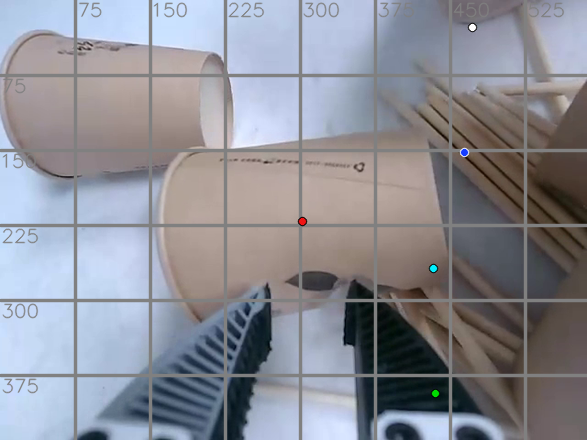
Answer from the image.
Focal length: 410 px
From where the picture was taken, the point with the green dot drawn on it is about 86 millimeters away.
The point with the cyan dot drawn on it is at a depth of 129 millimeters.
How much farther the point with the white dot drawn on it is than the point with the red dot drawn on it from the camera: 79 millimeters.
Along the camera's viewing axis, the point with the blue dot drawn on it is 182 millimeters out.
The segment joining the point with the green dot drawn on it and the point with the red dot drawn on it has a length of 60 millimeters.
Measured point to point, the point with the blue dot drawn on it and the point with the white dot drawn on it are 70 millimeters apart.
